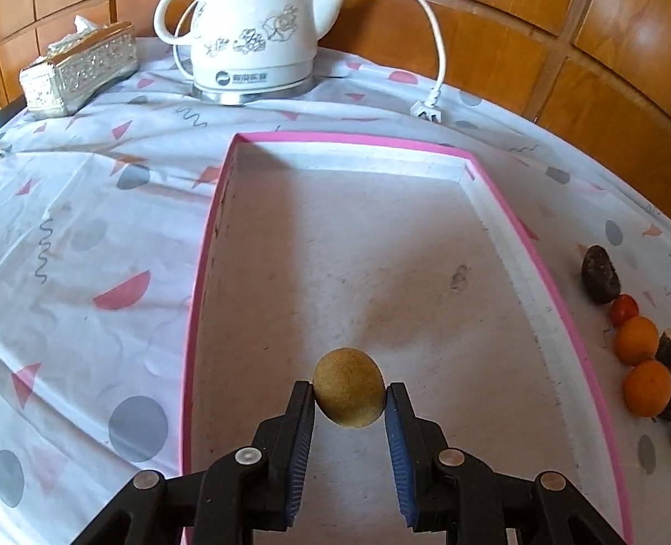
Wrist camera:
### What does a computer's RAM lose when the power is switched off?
The data stored in it

### So how far away from us is pixel column 357, row 244 in this picture?
20.3cm

### Which has the larger depth value, the pink-rimmed tray at pixel column 497, row 233 or the white kettle at pixel column 255, row 31?
The white kettle

### How much more distant from the viewpoint is pixel column 452, row 109 than pixel column 209, row 117?
9.6cm

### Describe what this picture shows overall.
A black two-fingered gripper holds a yellowish-brown item above a white tray with a pink rim, on a table with a patterned cloth. Behind the tray are a white kettle and an ornate silvery box, and to the right are some orange, red and dark items. The wall behind is orange-brown.

### Which sits further from the lens, pixel column 248, row 366 or pixel column 197, row 414?
Pixel column 248, row 366

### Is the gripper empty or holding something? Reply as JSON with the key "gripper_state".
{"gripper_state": "holding something"}

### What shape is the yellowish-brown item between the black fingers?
It is round, like a slightly uneven ball.

